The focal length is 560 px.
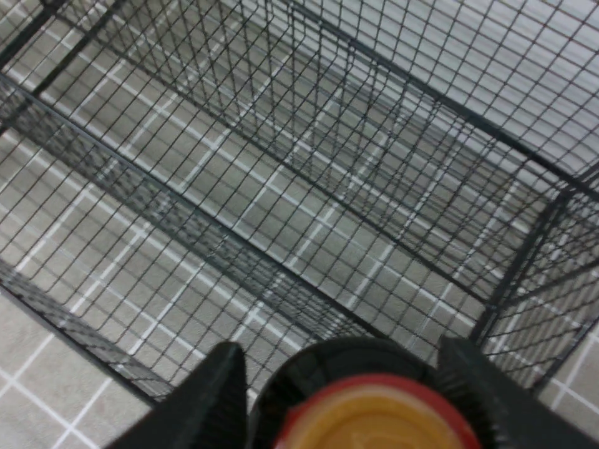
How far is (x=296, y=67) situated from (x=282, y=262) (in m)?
0.156

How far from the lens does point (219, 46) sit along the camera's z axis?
0.447 m

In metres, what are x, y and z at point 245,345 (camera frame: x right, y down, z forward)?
(-0.036, 0.080, 0.374)

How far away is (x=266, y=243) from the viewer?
0.399 m

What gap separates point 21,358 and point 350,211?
23.8 cm

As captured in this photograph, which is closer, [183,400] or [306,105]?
[183,400]

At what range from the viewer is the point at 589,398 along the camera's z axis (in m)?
0.366

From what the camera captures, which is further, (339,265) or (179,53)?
(179,53)

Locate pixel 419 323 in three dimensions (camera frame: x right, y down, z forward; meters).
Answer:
(0.082, 0.067, 0.381)

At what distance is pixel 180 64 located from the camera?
442 mm

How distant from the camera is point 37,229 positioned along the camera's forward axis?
0.401 m

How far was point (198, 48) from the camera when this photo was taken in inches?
17.52

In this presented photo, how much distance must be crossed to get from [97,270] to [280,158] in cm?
14.9

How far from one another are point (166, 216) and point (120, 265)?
45 millimetres

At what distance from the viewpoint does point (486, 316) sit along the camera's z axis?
370 millimetres

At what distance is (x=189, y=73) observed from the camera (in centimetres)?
44.0

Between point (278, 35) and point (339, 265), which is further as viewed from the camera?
point (278, 35)
